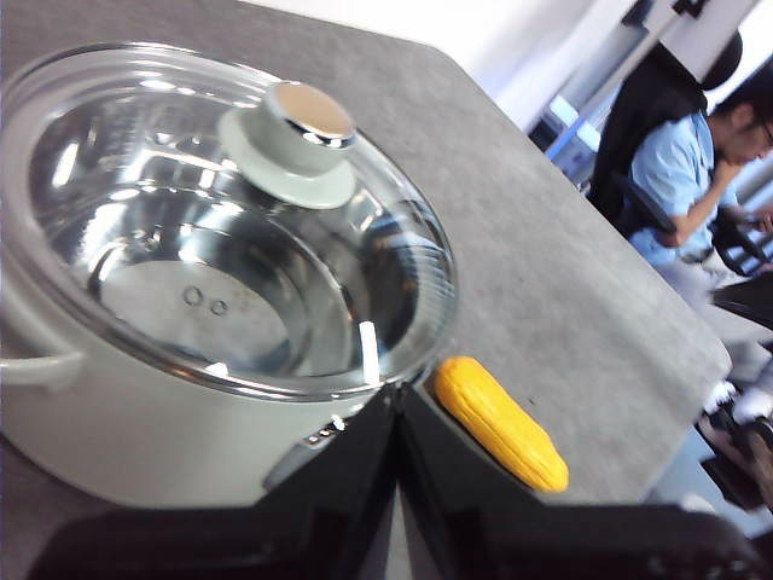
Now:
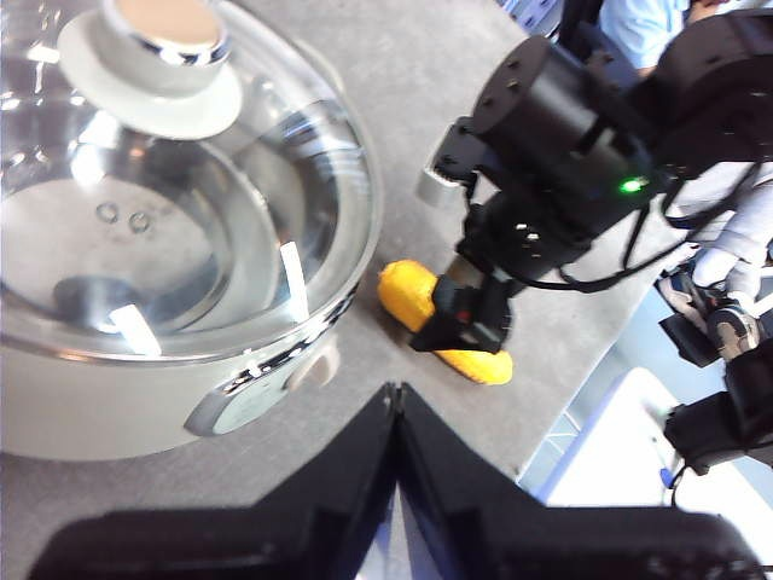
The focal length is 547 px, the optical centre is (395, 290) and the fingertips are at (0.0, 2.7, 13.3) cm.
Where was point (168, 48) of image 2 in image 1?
[311, 132]
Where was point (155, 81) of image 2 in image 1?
[292, 158]
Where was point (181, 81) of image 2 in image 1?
[313, 160]
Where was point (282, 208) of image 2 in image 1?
[358, 297]
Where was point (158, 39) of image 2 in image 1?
[305, 124]
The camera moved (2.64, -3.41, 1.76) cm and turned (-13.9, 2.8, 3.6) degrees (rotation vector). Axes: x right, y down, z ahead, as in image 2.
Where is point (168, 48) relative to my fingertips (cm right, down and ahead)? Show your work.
Match in image 1: (311, 132)
Lens distortion: small
With the camera's turn undone = (311, 132) rotated by (13.9, -2.8, -3.6) degrees = (257, -21)
Parallax in x = 257 - 168 = 89 px
Pixels from centre = 257 - 395 = -138 px
Depth = (focal length · move right - pixels from centre · move ahead) / parallax = (547 · 2.64 - (-138) · 1.76) / 89 = (1444.08 - (-242.88)) / 89 = 1686.96 / 89 = 19.0 cm
Right of the camera = (x - centre x) · depth / focal length = (168 - 395) · 19.0 / 547 = -7.9 cm
Down from the camera = (y - centre y) · depth / focal length = (48 - 290) · 19.0 / 547 = -8.4 cm
From the fingertips = (right, down, depth) - fingertips = (-7.9, -8.4, 19.0) - (0.0, 2.7, 13.3) = (-7.9, -11.1, 5.7) cm
Between the fingers? no
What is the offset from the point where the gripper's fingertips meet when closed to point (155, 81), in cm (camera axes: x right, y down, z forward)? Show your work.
Match in image 1: (292, 158)
Lens distortion: small
With the camera's turn undone = (292, 158) rotated by (13.9, -2.8, -3.6) degrees = (239, 12)
Parallax in x = 239 - 155 = 84 px
Pixels from centre = 239 - 395 = -156 px
Depth = (focal length · move right - pixels from centre · move ahead) / parallax = (547 · 2.64 - (-156) · 1.76) / 84 = (1444.08 - (-274.56)) / 84 = 1718.64 / 84 = 20.5 cm
Right of the camera = (x - centre x) · depth / focal length = (155 - 395) · 20.5 / 547 = -9.0 cm
Down from the camera = (y - centre y) · depth / focal length = (81 - 290) · 20.5 / 547 = -7.8 cm
From the fingertips = (right, down, depth) - fingertips = (-9.0, -7.8, 20.5) - (0.0, 2.7, 13.3) = (-9.0, -10.5, 7.2) cm
Between the fingers? no
